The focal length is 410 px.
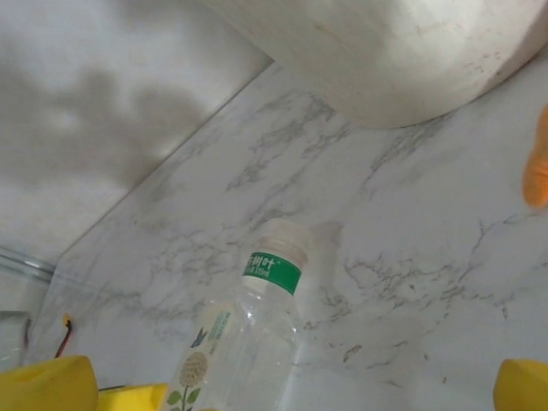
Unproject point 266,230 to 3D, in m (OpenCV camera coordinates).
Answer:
(-0.005, 0.019, 0.298)

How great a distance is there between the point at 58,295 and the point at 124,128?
345 mm

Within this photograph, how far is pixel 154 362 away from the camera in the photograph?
1.305ft

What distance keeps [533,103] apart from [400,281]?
5.07 inches

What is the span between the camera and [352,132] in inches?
13.38

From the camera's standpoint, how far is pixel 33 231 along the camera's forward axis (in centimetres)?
79.9

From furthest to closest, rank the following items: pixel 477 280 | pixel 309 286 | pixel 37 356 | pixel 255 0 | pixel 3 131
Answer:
pixel 37 356 → pixel 3 131 → pixel 309 286 → pixel 255 0 → pixel 477 280

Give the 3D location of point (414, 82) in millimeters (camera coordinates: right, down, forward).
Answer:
(87, -76, 250)

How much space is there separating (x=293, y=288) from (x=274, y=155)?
17.7 cm

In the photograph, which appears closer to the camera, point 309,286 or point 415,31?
point 415,31

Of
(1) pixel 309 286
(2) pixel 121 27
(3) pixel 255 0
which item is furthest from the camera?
(2) pixel 121 27

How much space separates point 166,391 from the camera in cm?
24.6

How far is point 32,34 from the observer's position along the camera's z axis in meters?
0.50

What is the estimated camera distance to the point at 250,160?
44.6 centimetres

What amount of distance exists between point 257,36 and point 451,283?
19.4 centimetres

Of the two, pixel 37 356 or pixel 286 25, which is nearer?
pixel 286 25

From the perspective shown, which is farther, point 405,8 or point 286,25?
point 286,25

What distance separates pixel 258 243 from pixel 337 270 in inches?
2.37

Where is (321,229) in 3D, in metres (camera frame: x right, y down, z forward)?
(0.037, 0.019, 0.312)

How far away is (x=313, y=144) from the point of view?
373mm

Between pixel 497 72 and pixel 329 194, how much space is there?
0.467ft

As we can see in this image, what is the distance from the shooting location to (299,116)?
41.6 cm

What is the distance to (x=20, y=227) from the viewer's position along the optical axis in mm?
787
